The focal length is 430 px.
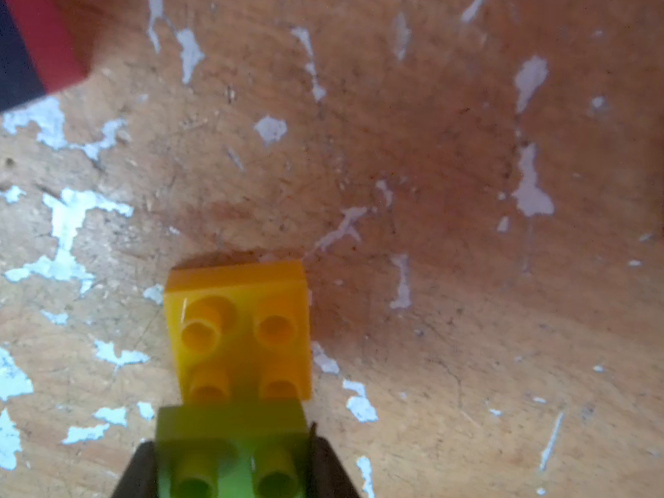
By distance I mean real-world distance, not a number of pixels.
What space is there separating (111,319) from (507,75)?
0.101 m

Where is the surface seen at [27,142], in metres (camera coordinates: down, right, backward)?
(-0.021, -0.064, -0.078)

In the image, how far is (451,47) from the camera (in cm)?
8.9

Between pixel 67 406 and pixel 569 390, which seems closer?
pixel 67 406

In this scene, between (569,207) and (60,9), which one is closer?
(60,9)

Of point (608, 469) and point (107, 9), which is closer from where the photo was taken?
point (107, 9)

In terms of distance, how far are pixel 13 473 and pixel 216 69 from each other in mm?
124

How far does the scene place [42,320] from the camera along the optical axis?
9.6cm

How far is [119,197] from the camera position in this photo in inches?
3.44

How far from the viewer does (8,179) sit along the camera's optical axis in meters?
0.081

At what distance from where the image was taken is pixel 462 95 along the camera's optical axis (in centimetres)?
9.4

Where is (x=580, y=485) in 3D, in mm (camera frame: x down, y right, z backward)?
(64, 69, -152)

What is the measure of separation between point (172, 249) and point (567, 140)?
87 mm

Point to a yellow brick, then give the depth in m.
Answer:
(241, 331), 0.092 m

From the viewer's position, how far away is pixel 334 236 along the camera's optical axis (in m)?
0.102

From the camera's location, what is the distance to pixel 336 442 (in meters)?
0.129

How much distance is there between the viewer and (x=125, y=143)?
8.3cm
